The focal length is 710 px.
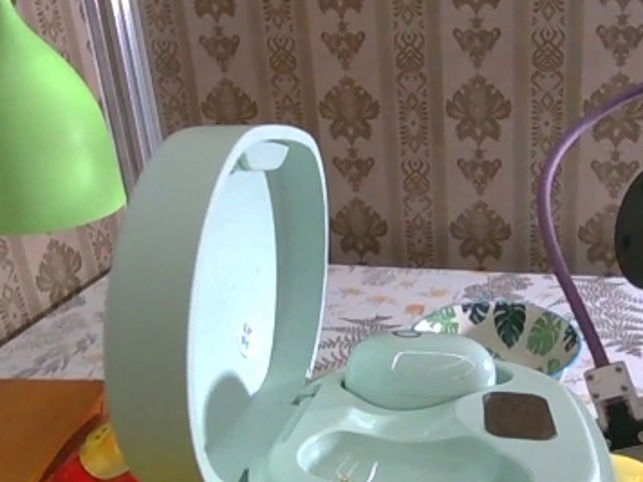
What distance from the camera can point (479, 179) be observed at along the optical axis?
74.7 centimetres

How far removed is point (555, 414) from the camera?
0.082 meters

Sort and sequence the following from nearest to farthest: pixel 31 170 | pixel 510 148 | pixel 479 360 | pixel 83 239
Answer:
pixel 479 360 < pixel 31 170 < pixel 510 148 < pixel 83 239

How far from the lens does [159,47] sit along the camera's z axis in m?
0.823

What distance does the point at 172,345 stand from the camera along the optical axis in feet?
0.206

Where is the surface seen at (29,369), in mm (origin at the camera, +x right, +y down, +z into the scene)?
(-245, 109, 638)

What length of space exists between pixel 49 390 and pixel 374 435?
0.534 meters

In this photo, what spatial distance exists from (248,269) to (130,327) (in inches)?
1.37

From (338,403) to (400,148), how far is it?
0.692m

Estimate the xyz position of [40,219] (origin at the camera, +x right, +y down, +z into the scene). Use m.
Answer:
(-0.154, -0.012, 0.416)

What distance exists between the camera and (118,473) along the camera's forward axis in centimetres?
46.5

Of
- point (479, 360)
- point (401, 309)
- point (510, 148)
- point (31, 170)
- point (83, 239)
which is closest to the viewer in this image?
point (479, 360)

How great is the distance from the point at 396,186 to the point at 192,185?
72.5 centimetres

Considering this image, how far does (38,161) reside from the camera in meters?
0.406

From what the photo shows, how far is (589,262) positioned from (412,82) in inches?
10.75

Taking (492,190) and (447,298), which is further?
(492,190)

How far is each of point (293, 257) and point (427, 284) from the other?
61.3 centimetres

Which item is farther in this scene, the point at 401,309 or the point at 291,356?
the point at 401,309

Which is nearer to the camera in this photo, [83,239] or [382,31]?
[382,31]

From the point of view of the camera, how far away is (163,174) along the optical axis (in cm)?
6.9

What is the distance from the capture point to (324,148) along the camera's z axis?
79.7 centimetres

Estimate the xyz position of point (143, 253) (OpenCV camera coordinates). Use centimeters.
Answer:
(-1.5, 0.1, 6.5)

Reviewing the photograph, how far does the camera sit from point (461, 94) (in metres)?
0.721
